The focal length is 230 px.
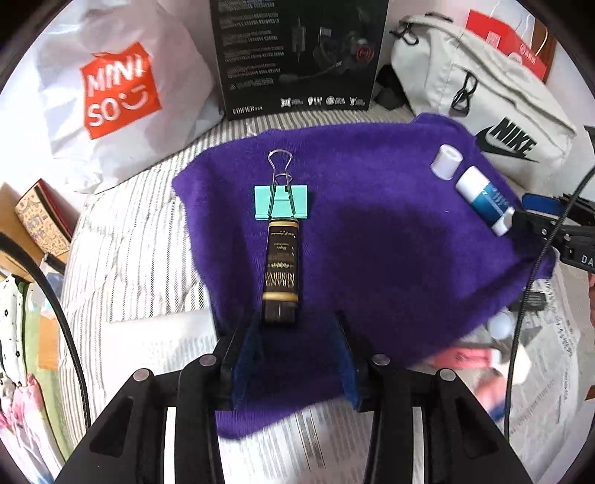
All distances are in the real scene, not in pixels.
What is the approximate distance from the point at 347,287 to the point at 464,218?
15.4 cm

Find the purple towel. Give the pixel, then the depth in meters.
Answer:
(391,242), 0.172 meters

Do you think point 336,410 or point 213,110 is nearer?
point 336,410

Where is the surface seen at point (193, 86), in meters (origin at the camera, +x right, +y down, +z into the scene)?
(-0.112, -0.191, 0.183)

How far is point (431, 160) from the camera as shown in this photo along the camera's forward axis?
8.74 inches

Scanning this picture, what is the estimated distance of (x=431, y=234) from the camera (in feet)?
0.576

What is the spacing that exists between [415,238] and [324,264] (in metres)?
0.084

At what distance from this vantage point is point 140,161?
0.206 meters

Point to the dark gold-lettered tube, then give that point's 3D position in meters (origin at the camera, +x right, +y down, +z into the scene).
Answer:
(282, 270), at (-0.008, 0.008, 0.151)

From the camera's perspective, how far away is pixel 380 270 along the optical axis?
161 millimetres

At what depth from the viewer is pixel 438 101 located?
20.8 cm

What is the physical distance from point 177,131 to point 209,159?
0.091 metres

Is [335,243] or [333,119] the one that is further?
[333,119]

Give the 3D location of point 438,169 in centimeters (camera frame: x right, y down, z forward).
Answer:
(16.5, -10.1, 20.8)

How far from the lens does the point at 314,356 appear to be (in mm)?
136

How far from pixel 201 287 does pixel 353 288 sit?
112mm

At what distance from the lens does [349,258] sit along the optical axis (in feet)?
0.544

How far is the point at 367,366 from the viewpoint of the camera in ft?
0.243

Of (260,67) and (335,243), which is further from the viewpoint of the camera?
(260,67)
